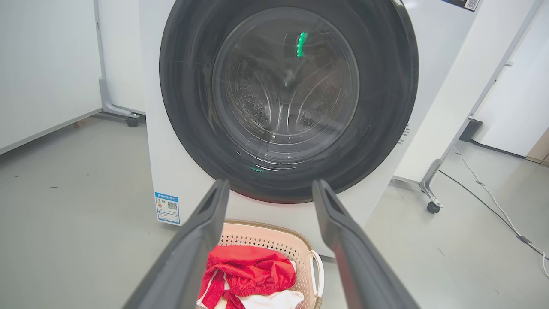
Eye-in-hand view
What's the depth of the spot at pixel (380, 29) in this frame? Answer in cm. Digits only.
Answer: 31.1
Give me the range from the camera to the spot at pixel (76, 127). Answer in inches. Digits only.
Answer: 39.6
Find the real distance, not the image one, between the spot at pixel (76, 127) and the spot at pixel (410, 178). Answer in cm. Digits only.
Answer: 175.1
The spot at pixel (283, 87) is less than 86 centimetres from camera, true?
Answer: yes
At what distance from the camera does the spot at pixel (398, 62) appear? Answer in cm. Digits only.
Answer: 33.1
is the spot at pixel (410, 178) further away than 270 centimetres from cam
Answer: no
